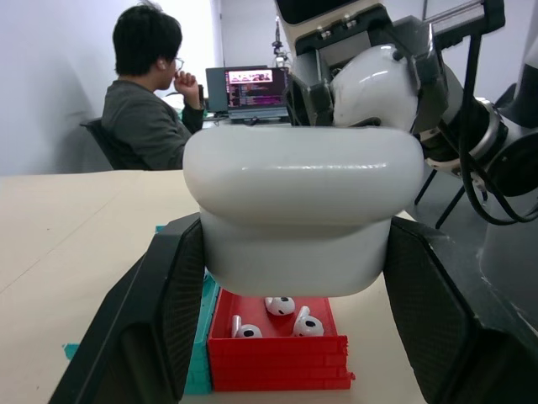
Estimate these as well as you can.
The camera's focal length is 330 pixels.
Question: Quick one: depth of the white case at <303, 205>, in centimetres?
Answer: 7.3 centimetres

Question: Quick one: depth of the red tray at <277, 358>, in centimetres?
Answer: 17.9 centimetres

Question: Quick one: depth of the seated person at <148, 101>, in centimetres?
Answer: 96.7 centimetres

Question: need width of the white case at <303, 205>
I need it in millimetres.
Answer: 50 millimetres

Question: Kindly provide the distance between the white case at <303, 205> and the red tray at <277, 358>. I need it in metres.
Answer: 0.135 metres

